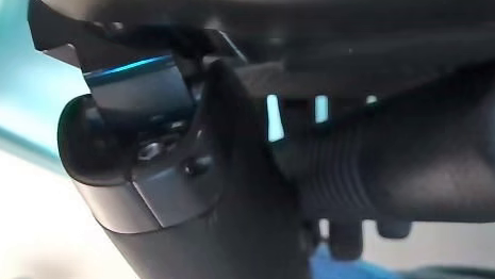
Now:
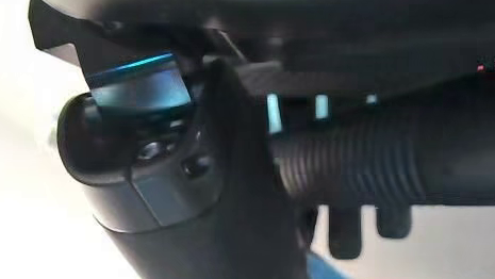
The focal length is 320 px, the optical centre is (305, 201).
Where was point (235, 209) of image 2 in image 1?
on the gripper
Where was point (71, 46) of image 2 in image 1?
on the gripper
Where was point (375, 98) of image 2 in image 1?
on the gripper
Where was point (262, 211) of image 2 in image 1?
on the gripper
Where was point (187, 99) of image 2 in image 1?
moved
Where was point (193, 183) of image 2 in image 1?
on the gripper
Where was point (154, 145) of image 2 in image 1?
on the gripper
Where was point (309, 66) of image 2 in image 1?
on the gripper
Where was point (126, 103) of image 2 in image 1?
on the gripper
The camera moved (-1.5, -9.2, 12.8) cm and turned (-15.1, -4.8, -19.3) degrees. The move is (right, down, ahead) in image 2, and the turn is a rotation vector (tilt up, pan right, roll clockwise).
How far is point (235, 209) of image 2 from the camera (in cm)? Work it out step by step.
Same point in image 1: it moves with the camera, so can't triangulate
Depth by eye ~ 6.3 cm
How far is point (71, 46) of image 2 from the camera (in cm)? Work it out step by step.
Same point in image 1: it moves with the camera, so can't triangulate
Depth by eye ~ 5.5 cm
